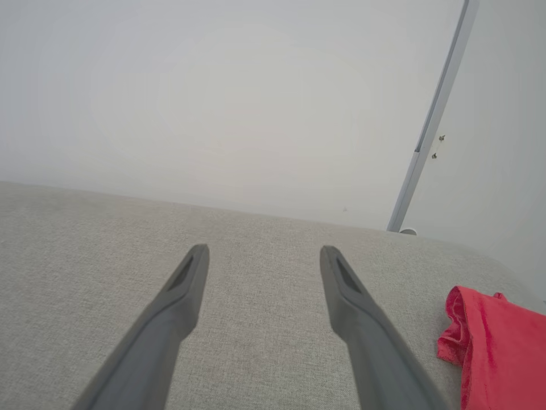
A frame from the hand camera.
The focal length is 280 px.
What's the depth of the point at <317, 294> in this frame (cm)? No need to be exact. 29
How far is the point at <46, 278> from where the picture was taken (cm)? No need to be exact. 26
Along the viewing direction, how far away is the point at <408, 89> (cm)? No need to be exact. 53
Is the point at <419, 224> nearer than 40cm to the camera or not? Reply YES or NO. NO.
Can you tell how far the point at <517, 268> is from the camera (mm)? 706
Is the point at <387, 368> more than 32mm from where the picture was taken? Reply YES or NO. YES.
